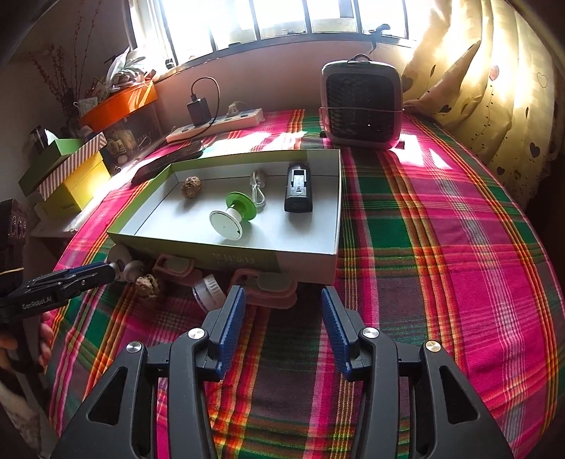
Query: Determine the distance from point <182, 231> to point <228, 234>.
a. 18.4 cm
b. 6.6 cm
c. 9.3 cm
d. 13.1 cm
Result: b.
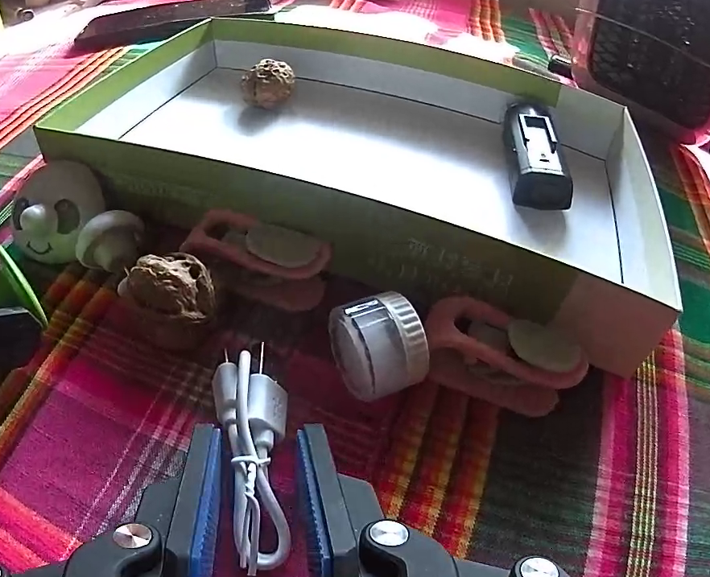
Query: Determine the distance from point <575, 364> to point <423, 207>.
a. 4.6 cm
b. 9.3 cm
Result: b.
